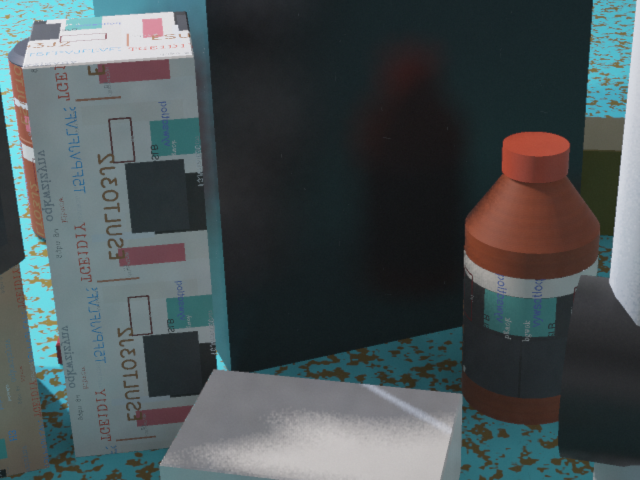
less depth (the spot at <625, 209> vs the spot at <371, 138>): the spot at <625, 209>
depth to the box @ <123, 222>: 21.5 inches
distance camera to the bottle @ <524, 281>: 22.7 inches
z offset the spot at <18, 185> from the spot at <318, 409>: 13.3 inches
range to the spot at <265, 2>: 22.8 inches
